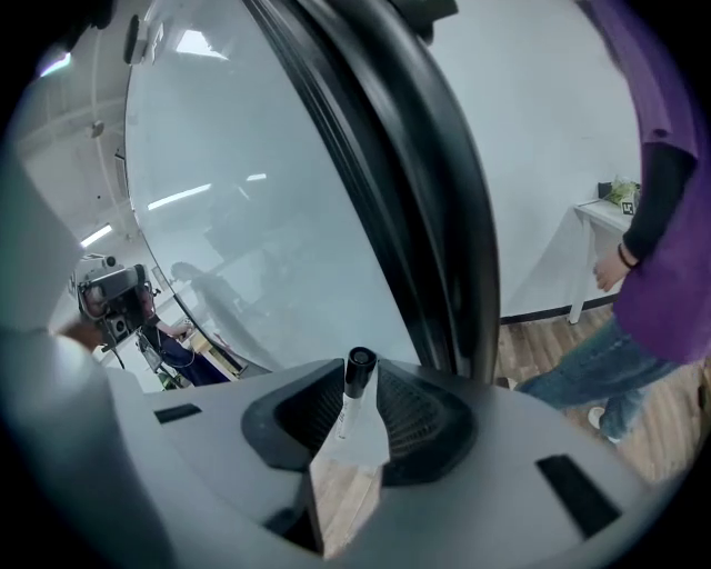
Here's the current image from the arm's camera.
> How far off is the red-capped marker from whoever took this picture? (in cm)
There isn't a red-capped marker in this view.
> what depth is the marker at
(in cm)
Around 10.1 centimeters.
